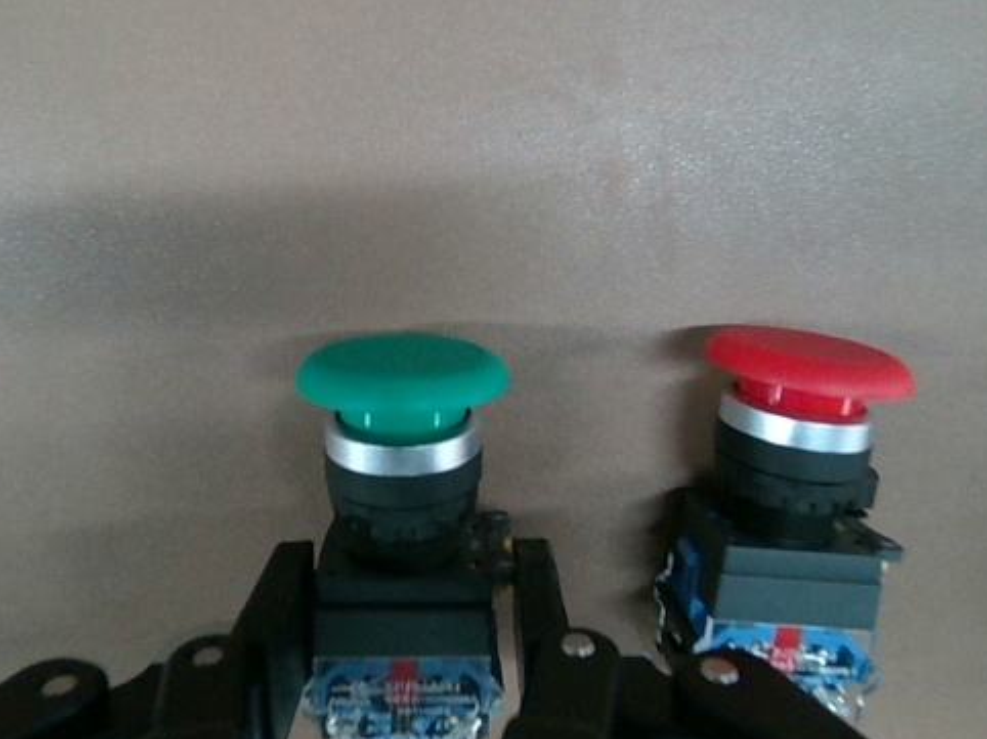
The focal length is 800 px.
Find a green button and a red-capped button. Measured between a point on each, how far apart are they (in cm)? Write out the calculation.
Green button: pixel (402, 387), depth ≈ 14.1 cm
Red-capped button: pixel (793, 373), depth ≈ 14.8 cm
Gap in the image plane ≈ 7.3 cm
Depth gap = 14.8 - 14.1 = 0.7 cm
Straight-line distance = √(gap in the image plane² + depth gap²) = √(7.3² + 0.7²) = 7.3 cm
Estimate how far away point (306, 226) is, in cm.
16.8
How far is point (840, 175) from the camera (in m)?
0.167
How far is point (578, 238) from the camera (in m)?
0.169
